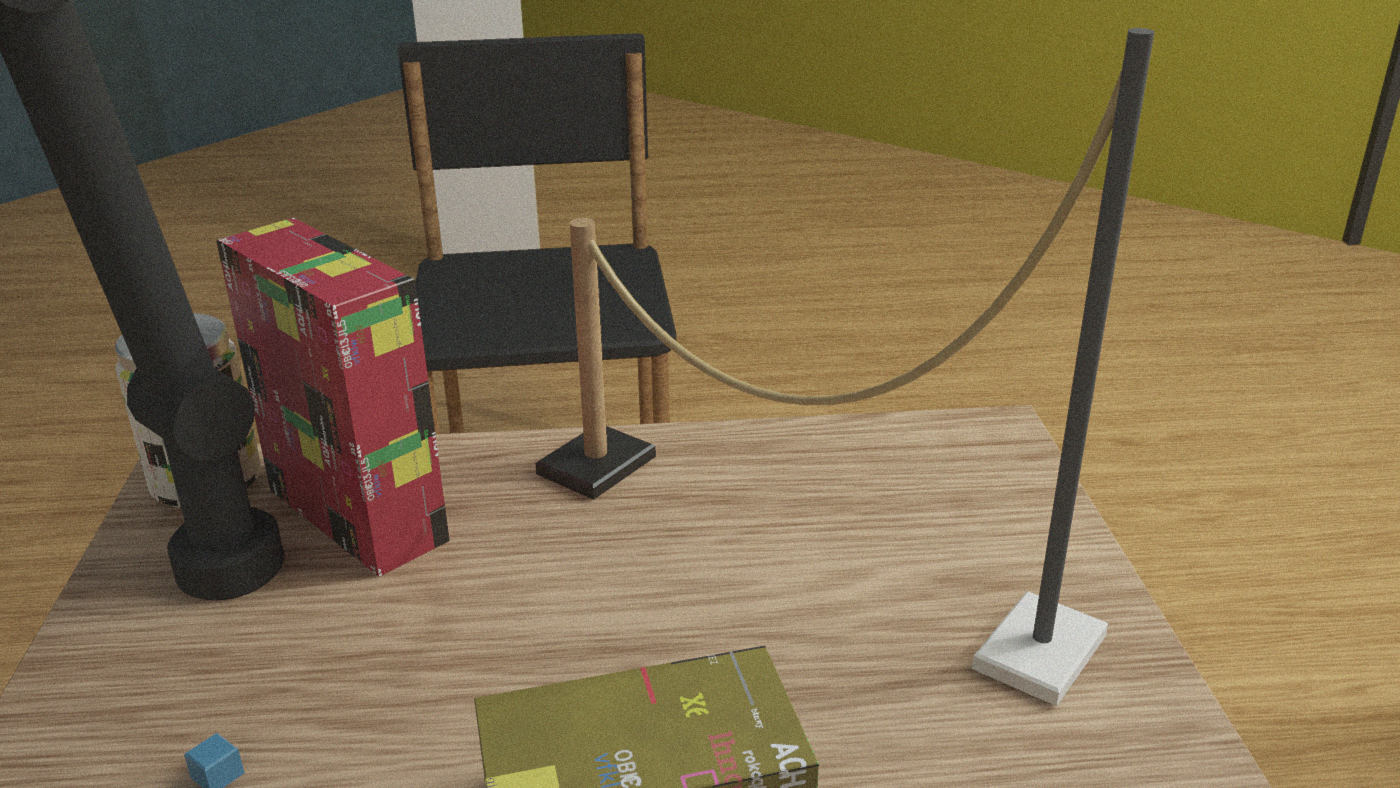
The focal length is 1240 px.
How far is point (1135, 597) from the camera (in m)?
0.883
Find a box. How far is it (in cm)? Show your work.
Pixel: (338, 389)
Edges: (307, 225), (383, 574)
Size in pixels = √((383 − 307)² + (574 − 225)²) = 357 px
Real size ≈ 26.3 cm
Depth = focal length × real size ÷ size in pixels = 1240 × 26.3 ÷ 357 = 91.4 cm
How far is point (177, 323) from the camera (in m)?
0.799
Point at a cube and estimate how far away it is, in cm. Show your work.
Pixel: (214, 762)
Edges: (191, 778), (236, 748)
Size in pixels = √((236 − 191)² + (778 − 748)²) = 54 px
Real size ≈ 3.1 cm
Depth = focal length × real size ÷ size in pixels = 1240 × 3.1 ÷ 54 = 71.2 cm
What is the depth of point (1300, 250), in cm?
344.1
